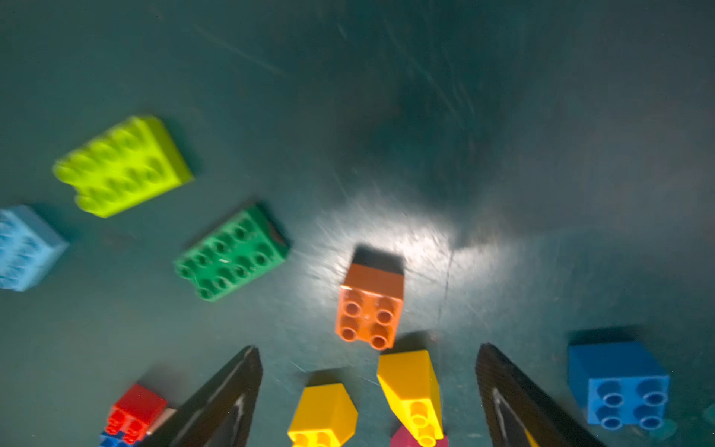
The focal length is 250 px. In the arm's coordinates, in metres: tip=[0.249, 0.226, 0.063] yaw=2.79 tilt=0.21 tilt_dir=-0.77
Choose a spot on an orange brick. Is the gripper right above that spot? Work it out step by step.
Orange brick: pixel (369, 310)
Going straight down, the gripper lands at: (376, 300)
Error right in the picture ≈ -0.004 m
Error up in the picture ≈ -0.007 m
Picture right, in the arm's axes = (cos(yaw), sin(yaw)) = (cos(2.79), sin(2.79)) = (-0.939, 0.344)
Picture up, in the arm's axes = (-sin(yaw), cos(yaw)) = (-0.344, -0.939)
Move = error right · picture right + error up · picture up = -0.004 · (-0.939, 0.344) + (-0.007) · (-0.344, -0.939) = (0.006, 0.005) m
Goal = tip + move = (0.249, 0.226) + (0.006, 0.005) = (0.255, 0.231) m
Distance to move = √(0.006² + 0.005²) = 0.008 m
Lined up (within 0.02 m)? 0.008 < 0.02, so yes
